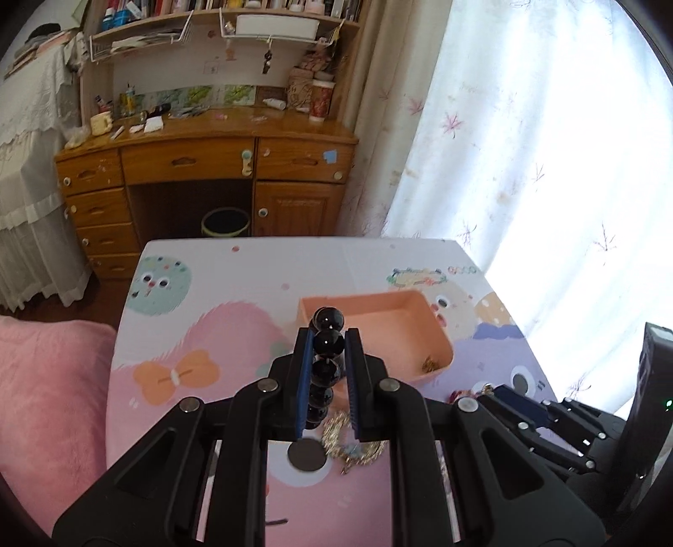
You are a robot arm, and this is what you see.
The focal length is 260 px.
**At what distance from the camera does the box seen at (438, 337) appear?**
31.6 centimeters

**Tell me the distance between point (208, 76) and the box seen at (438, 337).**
137.4 centimeters

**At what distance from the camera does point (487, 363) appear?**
33.2 centimeters

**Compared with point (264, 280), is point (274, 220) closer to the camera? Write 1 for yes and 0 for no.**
0

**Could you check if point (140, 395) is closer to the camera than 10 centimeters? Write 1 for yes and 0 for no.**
0

